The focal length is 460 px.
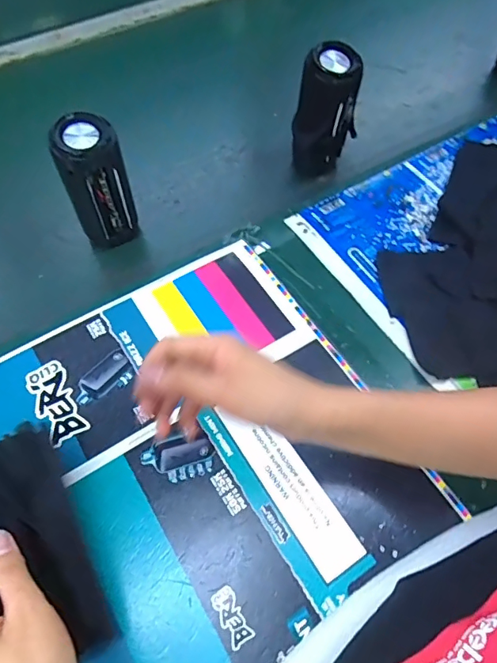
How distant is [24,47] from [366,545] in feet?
2.755

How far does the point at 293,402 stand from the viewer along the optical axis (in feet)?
1.074

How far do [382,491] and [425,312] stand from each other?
0.644 feet

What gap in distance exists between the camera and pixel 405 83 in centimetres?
70.7

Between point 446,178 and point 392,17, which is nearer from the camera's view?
point 446,178

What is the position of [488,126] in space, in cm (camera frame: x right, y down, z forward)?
(33.1, -28.1, 64.0)

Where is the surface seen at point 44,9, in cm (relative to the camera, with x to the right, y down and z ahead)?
(-52.5, -83.1, 122.8)

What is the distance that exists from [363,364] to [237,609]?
25.0cm

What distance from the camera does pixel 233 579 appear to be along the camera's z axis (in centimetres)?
37.7

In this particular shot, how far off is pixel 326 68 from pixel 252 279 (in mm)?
239

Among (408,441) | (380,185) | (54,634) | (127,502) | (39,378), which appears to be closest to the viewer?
(54,634)

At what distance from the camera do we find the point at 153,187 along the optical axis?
60.4 centimetres

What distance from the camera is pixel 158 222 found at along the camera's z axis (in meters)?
0.583

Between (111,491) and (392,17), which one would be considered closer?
(111,491)

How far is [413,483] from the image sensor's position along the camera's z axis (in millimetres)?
410

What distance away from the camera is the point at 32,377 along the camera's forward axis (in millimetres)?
462

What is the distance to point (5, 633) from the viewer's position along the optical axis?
0.922 feet

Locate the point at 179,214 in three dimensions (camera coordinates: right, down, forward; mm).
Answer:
(-86, -145, 585)

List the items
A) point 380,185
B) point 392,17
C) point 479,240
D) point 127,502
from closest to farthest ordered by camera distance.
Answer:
point 127,502, point 479,240, point 380,185, point 392,17

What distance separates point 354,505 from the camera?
0.402 metres

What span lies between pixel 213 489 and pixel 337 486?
11.1 cm

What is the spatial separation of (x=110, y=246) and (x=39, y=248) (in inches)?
3.32
